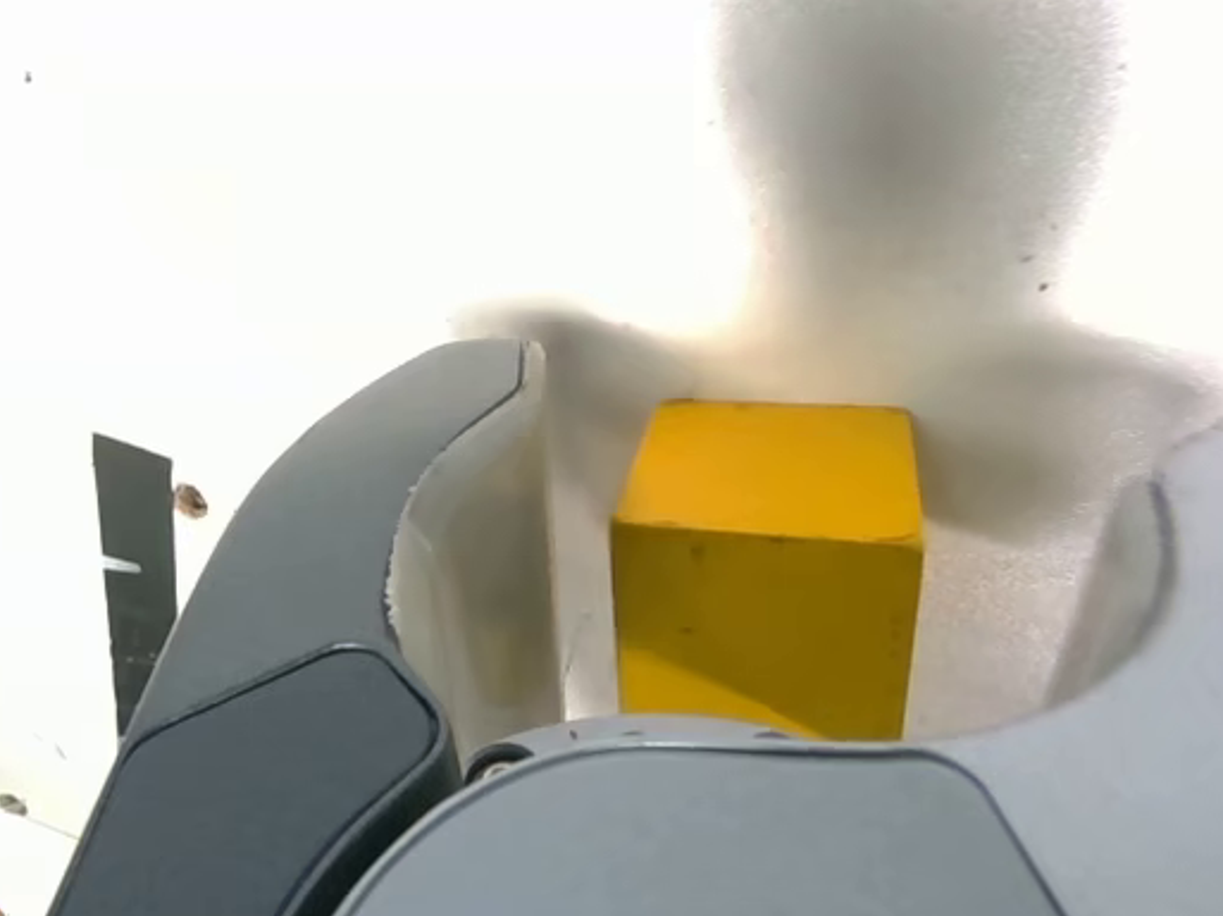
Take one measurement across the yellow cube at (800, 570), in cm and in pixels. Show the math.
True size ≈ 3.9 cm
Edge pixels: (612, 564), (922, 575)
Apparent size = √((922 - 612)² + (575 - 564)²) = 310 px
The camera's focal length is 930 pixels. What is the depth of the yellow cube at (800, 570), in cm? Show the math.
Depth = focal length × true size / apparent size = 930 × 3.9 / 310 = 11.7 cm
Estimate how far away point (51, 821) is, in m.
0.276
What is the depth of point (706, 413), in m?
0.152
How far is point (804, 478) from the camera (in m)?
0.131
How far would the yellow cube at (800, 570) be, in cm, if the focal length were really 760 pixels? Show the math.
Depth = focal length × true size / apparent size = 760 × 3.9 / 310 = 9.6 cm
